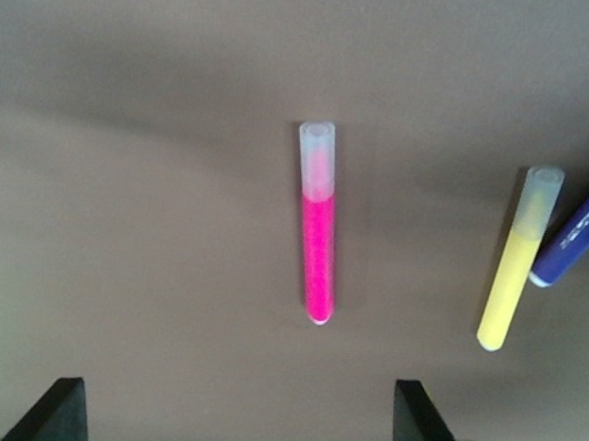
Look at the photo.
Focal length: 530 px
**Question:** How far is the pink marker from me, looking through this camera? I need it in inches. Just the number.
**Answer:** 10.4

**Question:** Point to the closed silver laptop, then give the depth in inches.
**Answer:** Can't see any closed silver laptop

